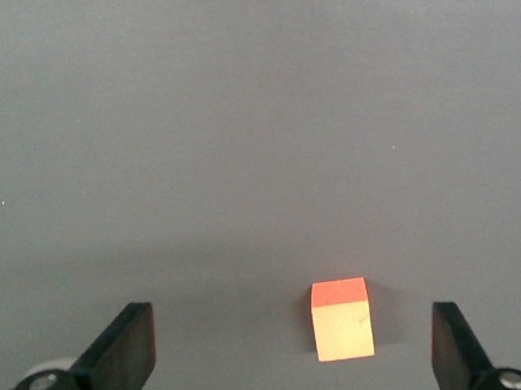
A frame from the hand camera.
Grasp planning: width of the orange block at pixel (340,302) in inches? Reply in plain English.
The physical width of the orange block at pixel (340,302) comes out to 2.3 inches.
